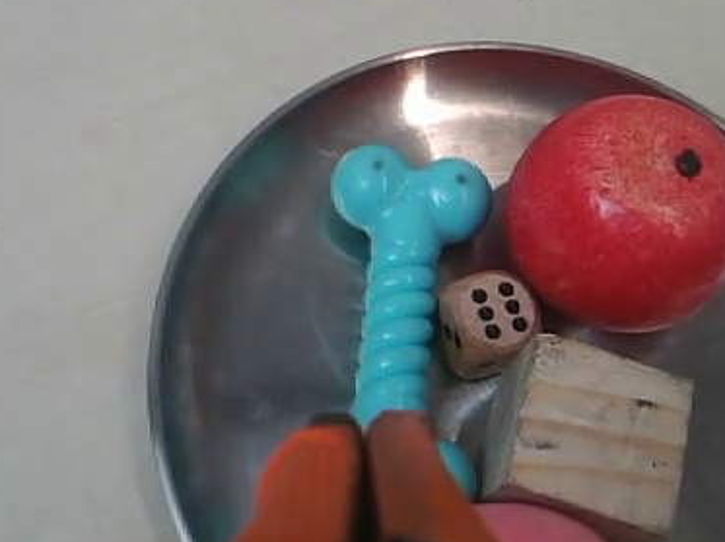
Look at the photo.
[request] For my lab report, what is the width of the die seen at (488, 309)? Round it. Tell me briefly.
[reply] About 3 centimetres, judging by the image.
